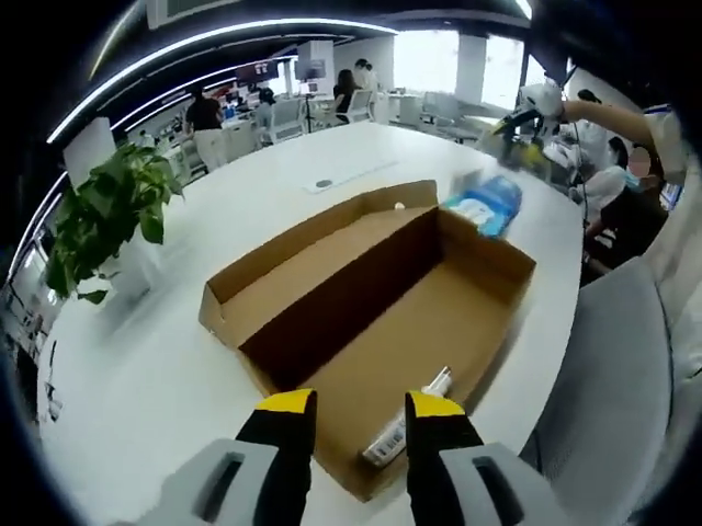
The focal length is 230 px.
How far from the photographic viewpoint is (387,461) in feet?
0.51

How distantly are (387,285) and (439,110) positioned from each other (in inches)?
179.01

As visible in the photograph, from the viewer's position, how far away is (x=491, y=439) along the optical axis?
18.0 centimetres

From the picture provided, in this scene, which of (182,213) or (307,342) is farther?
(182,213)

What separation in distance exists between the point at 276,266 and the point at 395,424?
10.30 inches

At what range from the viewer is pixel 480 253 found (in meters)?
0.28

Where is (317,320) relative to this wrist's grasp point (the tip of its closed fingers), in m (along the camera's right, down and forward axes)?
(-0.042, -0.016, 0.103)

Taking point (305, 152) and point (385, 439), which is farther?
point (305, 152)

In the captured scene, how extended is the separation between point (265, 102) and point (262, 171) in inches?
84.45

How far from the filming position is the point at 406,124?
3.76 m

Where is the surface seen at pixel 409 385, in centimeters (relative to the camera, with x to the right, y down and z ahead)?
(5.1, 10.6, 22.8)

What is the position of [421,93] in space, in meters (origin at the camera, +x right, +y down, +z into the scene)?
(1.175, -3.781, 3.251)

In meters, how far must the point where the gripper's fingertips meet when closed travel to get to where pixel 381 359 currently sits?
0.13

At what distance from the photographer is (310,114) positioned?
2553mm

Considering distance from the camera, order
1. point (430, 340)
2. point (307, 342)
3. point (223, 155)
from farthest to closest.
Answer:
point (223, 155), point (430, 340), point (307, 342)

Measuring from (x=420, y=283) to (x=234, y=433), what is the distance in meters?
0.31

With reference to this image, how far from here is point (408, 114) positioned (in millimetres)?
3561

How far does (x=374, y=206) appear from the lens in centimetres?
38.4

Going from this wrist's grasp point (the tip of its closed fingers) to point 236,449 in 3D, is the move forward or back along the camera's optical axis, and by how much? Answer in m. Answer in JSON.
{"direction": "back", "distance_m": 0.072}

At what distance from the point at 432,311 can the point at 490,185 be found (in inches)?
13.65

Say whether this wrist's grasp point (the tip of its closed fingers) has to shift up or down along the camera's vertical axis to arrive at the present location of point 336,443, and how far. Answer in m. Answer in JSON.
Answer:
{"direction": "down", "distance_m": 0.105}

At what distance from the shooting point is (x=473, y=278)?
0.31 meters

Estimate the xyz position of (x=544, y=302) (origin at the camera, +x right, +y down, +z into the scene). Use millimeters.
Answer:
(293, 27, 286)

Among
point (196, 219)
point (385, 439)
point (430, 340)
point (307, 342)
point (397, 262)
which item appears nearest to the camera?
point (385, 439)

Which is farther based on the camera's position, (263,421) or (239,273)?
(239,273)

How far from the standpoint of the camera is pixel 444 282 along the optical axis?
1.036 ft

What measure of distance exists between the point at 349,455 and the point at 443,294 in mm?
231
